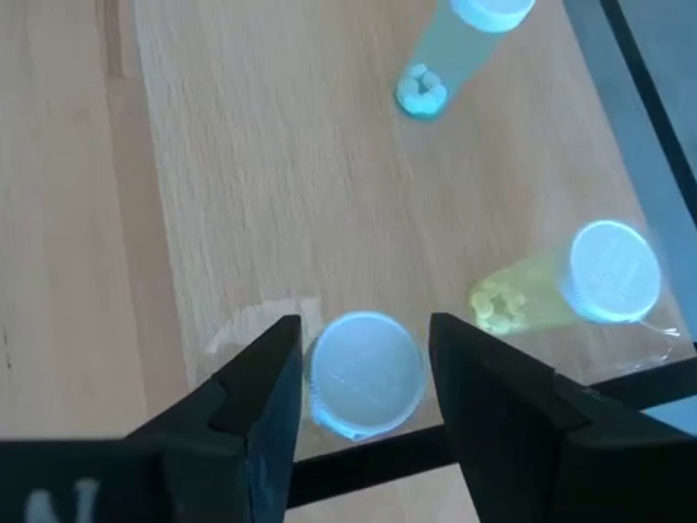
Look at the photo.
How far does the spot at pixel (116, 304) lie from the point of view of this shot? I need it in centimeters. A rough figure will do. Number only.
29

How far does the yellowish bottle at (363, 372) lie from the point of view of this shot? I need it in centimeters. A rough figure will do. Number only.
10

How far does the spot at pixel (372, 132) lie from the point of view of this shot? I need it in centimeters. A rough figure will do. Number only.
19

